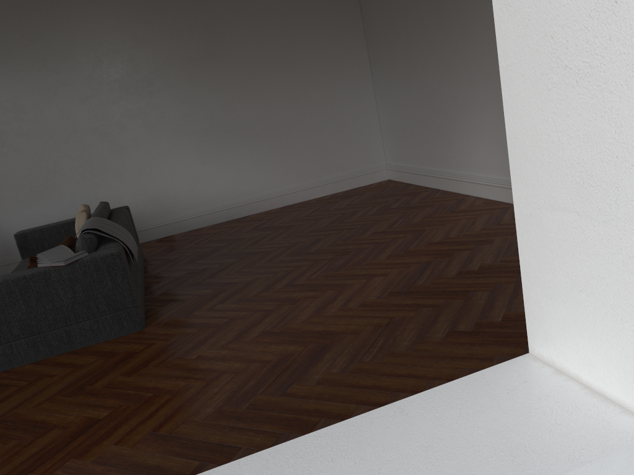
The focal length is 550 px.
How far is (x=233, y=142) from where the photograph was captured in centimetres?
758

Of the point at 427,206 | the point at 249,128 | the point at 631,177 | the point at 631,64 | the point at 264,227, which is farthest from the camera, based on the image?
the point at 249,128

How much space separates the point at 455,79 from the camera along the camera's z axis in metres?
5.98

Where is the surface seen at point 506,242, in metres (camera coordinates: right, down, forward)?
(1.53, -0.05, 4.45)

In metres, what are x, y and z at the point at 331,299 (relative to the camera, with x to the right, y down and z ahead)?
(0.11, 0.37, 4.01)

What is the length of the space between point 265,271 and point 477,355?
256cm

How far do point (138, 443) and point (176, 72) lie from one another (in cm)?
565

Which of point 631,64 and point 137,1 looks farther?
point 137,1

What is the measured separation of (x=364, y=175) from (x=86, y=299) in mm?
5080

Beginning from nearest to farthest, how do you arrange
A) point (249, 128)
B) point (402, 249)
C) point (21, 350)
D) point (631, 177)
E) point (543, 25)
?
1. point (631, 177)
2. point (543, 25)
3. point (21, 350)
4. point (402, 249)
5. point (249, 128)

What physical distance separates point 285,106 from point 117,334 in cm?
457

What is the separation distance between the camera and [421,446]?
0.87 m

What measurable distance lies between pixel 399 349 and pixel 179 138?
5.29 meters

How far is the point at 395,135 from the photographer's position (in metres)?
7.78

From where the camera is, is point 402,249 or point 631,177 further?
point 402,249

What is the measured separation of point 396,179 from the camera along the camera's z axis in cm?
808

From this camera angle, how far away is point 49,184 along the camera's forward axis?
6999 mm

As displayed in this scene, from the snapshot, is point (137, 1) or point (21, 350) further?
point (137, 1)

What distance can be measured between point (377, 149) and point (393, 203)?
1.80 m

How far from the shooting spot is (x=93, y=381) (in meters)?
3.46

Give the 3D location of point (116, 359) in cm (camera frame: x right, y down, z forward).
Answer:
(-137, 75, 374)

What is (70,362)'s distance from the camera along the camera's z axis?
3.85m

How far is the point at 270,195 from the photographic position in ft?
25.8
